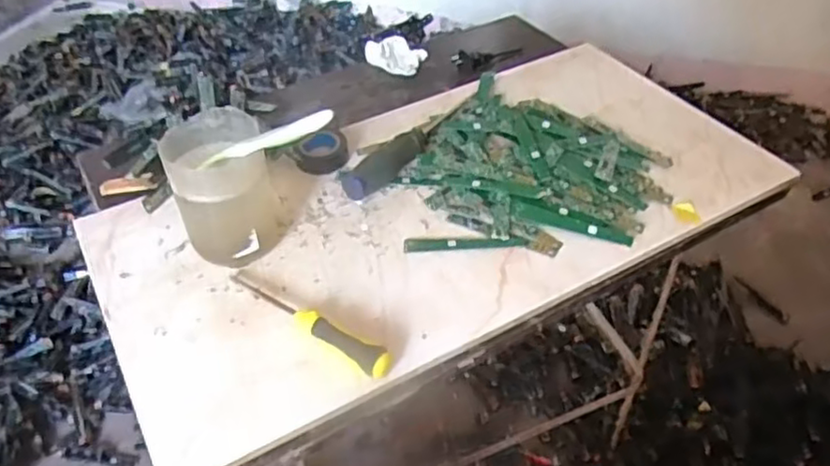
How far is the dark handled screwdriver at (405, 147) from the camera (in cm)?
65.2
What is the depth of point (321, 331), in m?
0.496
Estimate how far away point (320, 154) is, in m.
0.647
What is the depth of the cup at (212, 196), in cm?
54.4
